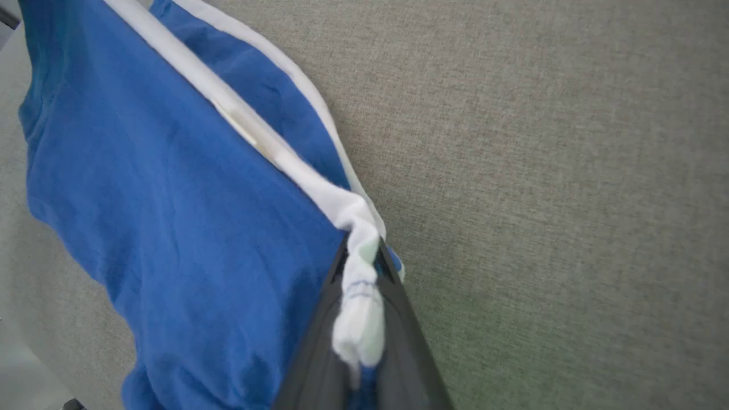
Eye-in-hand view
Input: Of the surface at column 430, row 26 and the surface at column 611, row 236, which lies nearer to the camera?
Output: The surface at column 611, row 236.
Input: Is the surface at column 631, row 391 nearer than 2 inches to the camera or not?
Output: Nope.
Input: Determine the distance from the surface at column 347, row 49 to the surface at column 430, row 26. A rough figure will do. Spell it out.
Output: Two inches.
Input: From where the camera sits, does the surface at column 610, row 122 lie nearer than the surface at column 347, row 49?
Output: Yep.
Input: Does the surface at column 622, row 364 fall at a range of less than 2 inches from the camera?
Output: Nope.
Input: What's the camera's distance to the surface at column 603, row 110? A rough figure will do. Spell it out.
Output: Five inches.
